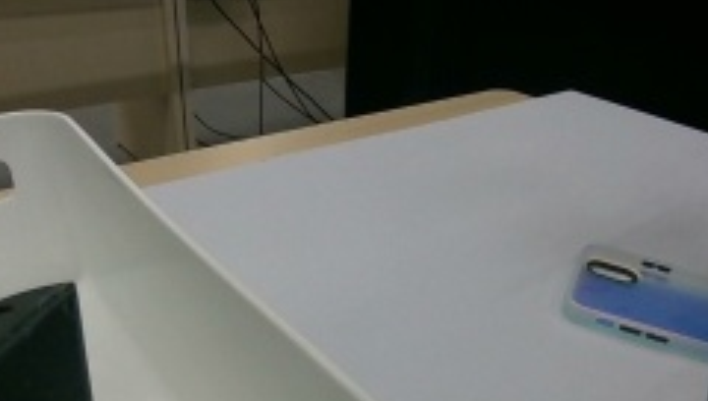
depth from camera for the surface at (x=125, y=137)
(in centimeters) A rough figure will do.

The range from the camera to the surface at (x=125, y=137) is 226 cm.

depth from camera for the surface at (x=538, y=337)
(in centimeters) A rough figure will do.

The range from the camera to the surface at (x=538, y=337) is 33 cm.

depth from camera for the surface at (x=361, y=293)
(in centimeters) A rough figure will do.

The range from the camera to the surface at (x=361, y=293) is 36 cm.

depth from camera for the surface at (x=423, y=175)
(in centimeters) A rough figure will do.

The range from the camera to the surface at (x=423, y=175) is 52 cm.

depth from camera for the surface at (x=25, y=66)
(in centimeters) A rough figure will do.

The range from the camera to the surface at (x=25, y=66) is 157 cm.

